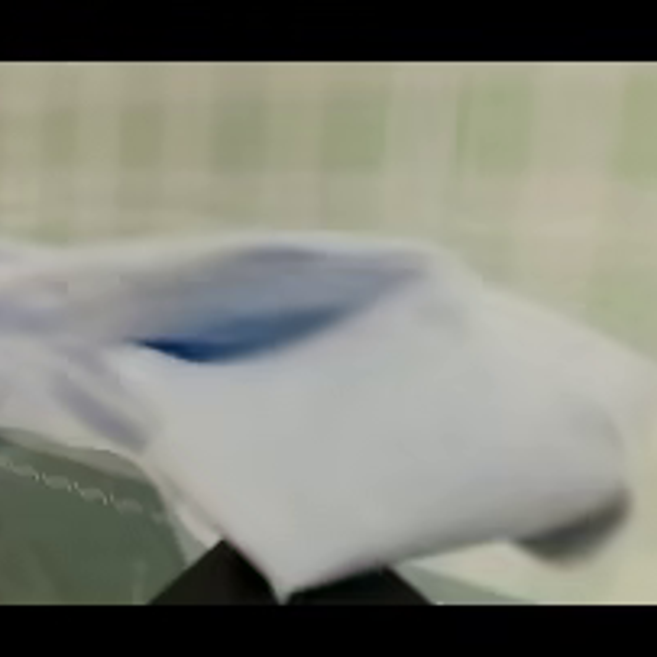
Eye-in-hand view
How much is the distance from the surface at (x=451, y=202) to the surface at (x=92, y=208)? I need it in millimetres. 254 millimetres.
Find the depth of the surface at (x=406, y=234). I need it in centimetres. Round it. 40 centimetres.
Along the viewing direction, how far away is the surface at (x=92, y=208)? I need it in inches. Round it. 20 inches.
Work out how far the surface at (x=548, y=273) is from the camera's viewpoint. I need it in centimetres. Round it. 37 centimetres.
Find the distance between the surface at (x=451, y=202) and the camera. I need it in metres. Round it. 0.39 metres.
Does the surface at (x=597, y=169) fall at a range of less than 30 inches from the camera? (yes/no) Yes.
